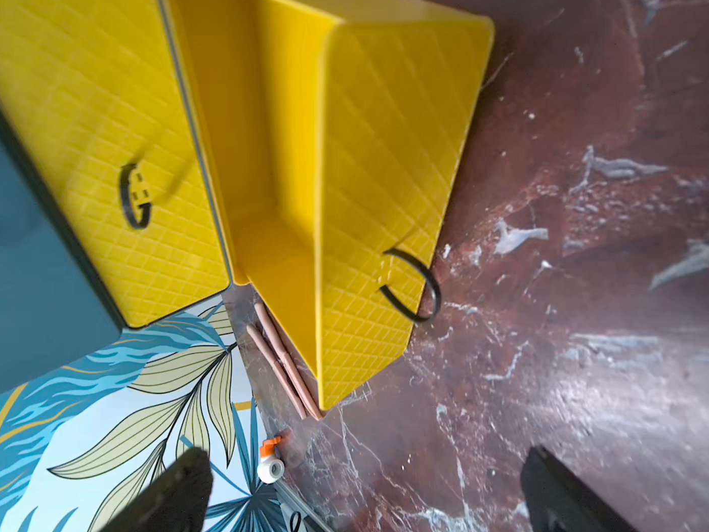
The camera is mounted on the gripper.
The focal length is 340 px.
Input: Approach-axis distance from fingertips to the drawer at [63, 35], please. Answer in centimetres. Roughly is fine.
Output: 10 cm or so.
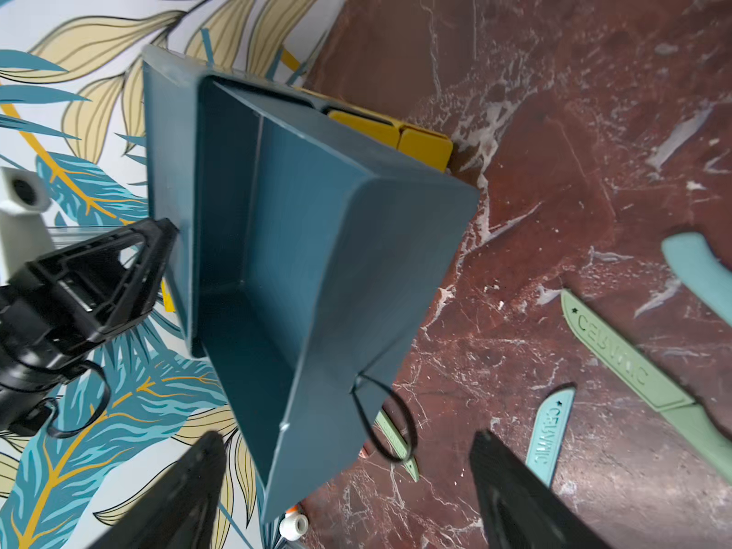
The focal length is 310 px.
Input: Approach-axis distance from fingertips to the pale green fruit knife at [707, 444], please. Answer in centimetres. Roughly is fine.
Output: 6 cm or so.
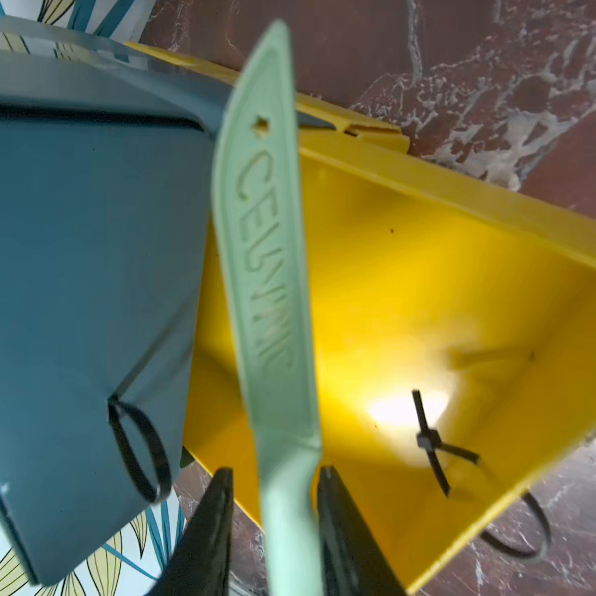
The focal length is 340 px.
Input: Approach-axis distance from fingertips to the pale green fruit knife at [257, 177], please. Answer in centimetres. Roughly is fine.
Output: 1 cm or so.
